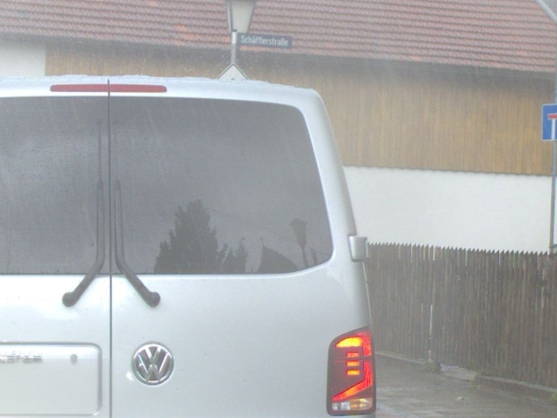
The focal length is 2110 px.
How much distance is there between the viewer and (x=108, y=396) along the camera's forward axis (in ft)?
21.4

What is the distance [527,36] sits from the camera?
46.9 m

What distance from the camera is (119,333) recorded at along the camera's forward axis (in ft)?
21.9

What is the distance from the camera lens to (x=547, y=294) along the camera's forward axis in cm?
1624

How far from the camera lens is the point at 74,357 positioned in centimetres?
673

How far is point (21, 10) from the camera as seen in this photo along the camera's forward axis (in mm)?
40987

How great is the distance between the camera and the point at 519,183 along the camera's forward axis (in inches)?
1814

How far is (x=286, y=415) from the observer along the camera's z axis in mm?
6719
